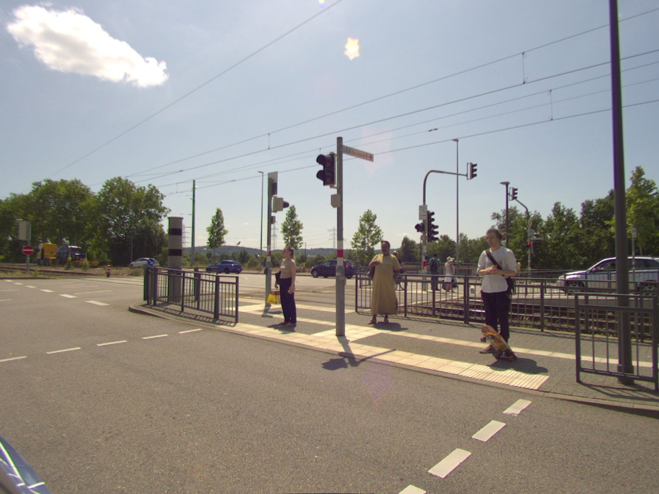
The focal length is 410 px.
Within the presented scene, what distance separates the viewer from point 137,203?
66.6 meters

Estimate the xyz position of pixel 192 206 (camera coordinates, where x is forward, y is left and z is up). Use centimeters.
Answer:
(5848, 1944, 563)

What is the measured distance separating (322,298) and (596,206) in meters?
54.9

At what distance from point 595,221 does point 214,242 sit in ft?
168

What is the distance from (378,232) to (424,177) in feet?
82.1

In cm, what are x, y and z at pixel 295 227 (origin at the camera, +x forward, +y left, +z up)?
(4912, 414, 224)

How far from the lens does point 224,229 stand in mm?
57008

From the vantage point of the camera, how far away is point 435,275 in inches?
349

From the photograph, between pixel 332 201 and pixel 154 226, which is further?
pixel 154 226

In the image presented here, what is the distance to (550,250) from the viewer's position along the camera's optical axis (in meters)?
52.9

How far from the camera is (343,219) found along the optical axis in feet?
24.0

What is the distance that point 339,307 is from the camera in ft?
35.0

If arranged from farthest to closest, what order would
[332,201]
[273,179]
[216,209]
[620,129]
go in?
[216,209]
[273,179]
[332,201]
[620,129]

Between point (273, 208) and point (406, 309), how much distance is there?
467 centimetres

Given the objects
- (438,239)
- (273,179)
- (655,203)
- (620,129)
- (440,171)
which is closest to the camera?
(620,129)

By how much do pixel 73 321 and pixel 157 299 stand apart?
7.81 feet

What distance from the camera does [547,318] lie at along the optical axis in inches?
293

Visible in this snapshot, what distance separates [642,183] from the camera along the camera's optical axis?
29674 mm

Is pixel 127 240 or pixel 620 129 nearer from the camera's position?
pixel 620 129

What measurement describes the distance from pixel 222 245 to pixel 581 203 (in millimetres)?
49274

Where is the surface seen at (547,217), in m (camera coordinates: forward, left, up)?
(57.01, -30.29, 3.90)

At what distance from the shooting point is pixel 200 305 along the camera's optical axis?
36.3 feet

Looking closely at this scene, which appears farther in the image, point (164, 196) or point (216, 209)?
point (164, 196)
